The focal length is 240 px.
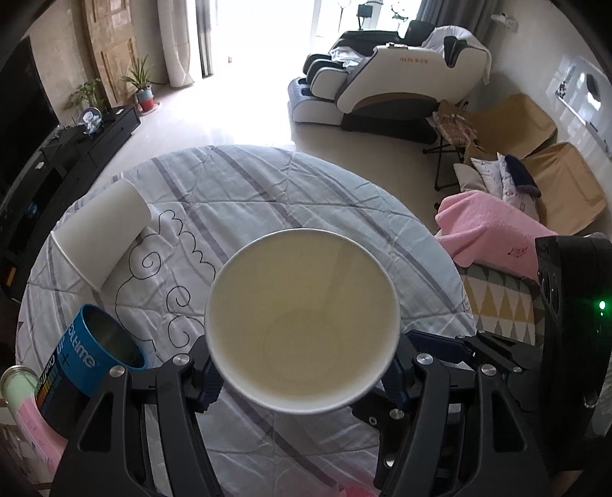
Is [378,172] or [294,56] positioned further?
[294,56]

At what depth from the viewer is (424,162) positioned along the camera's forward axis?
1.42 m

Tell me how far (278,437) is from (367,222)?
19.9 centimetres

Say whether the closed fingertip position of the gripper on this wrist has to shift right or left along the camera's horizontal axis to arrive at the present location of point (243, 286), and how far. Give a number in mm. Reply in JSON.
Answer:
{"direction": "left", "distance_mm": 22}

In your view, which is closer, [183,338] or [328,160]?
[183,338]

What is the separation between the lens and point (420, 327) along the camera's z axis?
176 millimetres

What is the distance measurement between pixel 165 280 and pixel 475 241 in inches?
26.63

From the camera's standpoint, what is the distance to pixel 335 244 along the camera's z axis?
9.8 cm

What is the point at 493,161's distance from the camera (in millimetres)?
836

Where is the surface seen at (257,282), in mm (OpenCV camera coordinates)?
(-17, 12, 93)

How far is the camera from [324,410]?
63 mm

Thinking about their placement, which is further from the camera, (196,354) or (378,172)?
(378,172)

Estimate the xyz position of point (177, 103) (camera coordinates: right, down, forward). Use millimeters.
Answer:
(-1076, -1299, 1550)

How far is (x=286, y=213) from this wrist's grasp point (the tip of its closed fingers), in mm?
109

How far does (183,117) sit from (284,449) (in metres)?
1.99

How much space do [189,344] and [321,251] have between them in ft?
0.42

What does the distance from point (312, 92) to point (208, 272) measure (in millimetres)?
1500

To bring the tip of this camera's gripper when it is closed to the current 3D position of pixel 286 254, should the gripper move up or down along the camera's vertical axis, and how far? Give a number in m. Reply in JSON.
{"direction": "up", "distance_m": 0.034}

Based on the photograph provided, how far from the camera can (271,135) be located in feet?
4.50

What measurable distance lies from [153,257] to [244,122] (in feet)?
5.11

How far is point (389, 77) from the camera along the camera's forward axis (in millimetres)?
1016

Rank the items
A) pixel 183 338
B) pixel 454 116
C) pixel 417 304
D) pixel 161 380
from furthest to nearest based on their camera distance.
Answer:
pixel 454 116
pixel 417 304
pixel 183 338
pixel 161 380

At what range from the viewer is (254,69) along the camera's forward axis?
1962 mm

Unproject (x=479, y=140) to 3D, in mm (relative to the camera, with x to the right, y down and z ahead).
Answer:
(1195, -747, 1107)

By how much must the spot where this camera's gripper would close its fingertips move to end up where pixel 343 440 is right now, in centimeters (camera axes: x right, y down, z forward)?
(3.2, 10.5, 0.0)

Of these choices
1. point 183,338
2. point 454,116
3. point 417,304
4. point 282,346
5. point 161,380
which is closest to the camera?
point 161,380

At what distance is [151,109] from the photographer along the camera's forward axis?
1484mm
